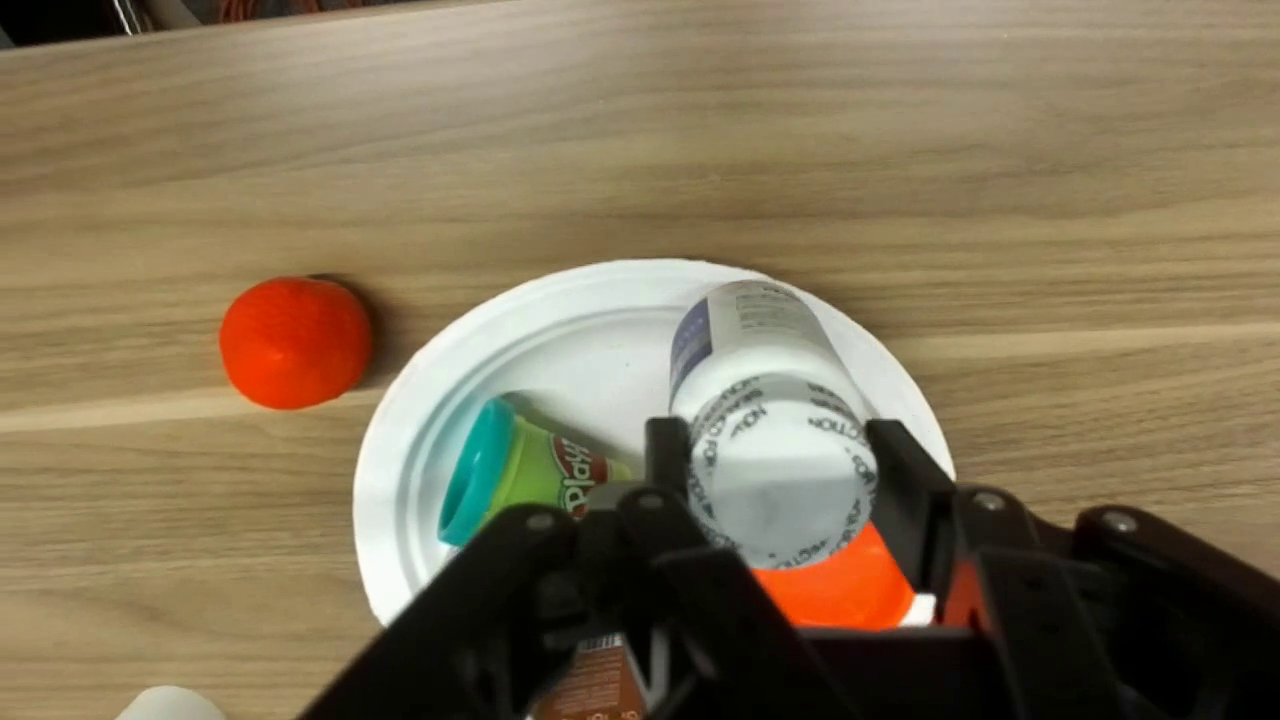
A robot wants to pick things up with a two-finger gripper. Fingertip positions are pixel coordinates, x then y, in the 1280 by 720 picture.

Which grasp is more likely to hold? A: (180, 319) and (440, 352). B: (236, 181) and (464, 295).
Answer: A

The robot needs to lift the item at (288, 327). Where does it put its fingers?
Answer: [[239, 254], [377, 406]]

